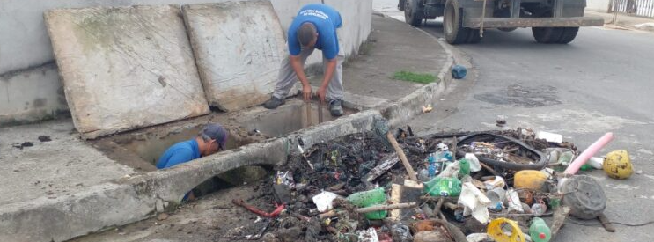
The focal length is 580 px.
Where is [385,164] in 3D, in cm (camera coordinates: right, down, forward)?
(47, 35, 464)

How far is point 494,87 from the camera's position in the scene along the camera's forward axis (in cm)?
834

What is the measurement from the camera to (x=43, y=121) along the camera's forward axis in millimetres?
5160

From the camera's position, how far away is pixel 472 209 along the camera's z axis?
381 centimetres

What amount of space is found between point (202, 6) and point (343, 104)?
1.83 m

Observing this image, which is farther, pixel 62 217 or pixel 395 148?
pixel 395 148

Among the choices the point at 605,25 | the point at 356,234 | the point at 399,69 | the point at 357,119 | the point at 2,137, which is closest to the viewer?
the point at 356,234

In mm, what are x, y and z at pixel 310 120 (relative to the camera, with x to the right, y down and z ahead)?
(-179, -9, 6171)

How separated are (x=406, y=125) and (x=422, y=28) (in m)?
9.15

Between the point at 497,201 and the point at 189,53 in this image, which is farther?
the point at 189,53

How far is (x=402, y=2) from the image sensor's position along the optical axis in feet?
54.2

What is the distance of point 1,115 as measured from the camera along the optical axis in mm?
4916

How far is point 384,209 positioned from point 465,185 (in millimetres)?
623

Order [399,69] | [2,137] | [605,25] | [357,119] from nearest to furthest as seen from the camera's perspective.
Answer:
[2,137], [357,119], [399,69], [605,25]

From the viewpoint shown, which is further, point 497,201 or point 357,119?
point 357,119

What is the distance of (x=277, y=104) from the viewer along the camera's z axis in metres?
6.13

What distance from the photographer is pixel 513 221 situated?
3686mm

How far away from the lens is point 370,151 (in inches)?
197

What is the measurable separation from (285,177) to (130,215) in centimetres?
119

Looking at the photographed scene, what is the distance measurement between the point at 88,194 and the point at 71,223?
0.20m

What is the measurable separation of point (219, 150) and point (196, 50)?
55.4 inches

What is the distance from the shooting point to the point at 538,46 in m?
12.1

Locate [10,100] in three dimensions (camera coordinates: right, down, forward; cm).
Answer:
(-274, -17, 495)
